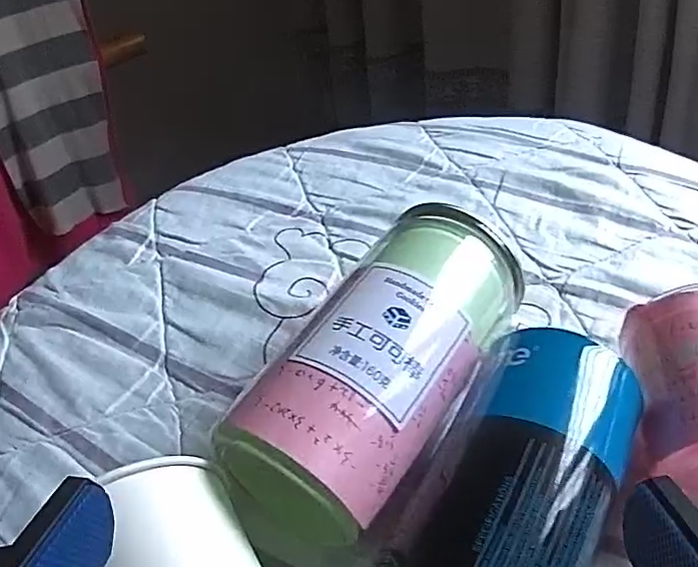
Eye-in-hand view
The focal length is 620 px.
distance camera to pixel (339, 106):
130.5cm
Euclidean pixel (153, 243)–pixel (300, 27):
112.5cm
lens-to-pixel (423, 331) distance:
21.6cm
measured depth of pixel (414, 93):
118.8cm
